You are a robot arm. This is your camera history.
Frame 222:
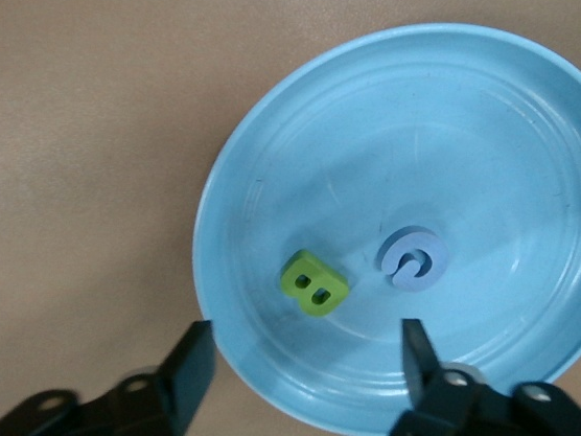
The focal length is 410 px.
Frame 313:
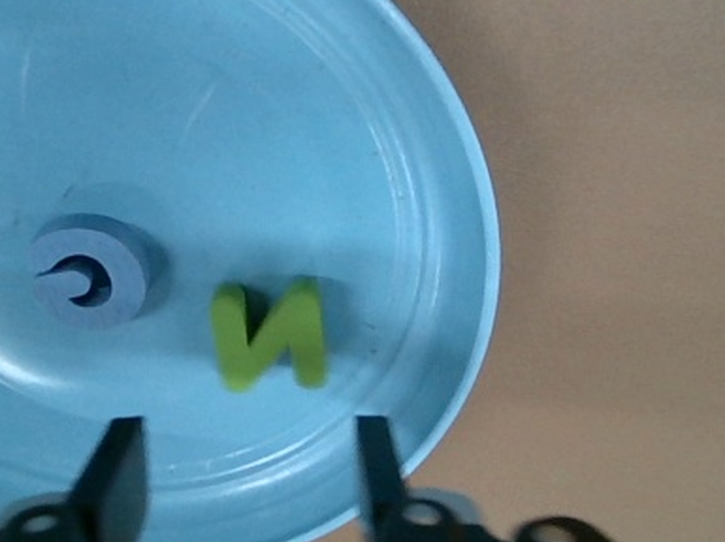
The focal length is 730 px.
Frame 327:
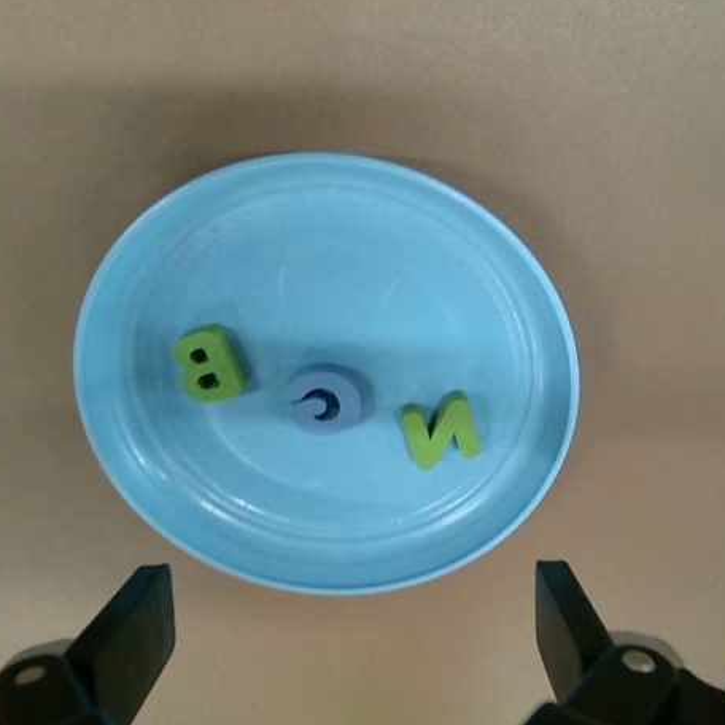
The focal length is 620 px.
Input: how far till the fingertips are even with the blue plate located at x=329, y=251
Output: 8.4 cm
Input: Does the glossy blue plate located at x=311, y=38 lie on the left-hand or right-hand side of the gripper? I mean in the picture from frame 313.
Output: right
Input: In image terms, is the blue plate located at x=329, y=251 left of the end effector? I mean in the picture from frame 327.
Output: yes
